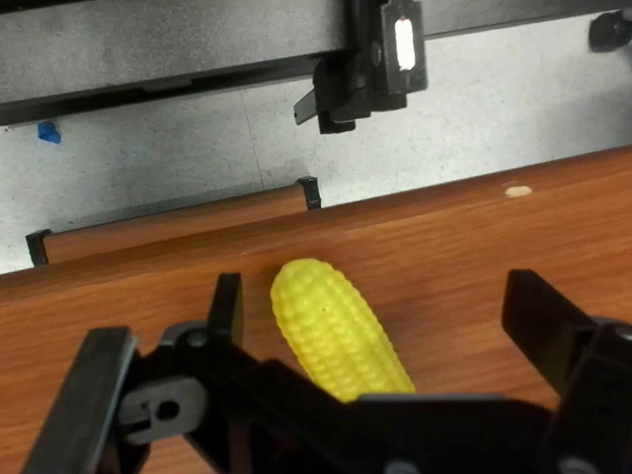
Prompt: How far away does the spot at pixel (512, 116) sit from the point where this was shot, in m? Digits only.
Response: 1.137

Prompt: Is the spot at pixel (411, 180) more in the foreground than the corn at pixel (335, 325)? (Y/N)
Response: N

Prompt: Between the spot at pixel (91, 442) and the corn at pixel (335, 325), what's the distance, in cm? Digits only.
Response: 10.8

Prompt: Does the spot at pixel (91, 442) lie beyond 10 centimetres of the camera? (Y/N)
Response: N

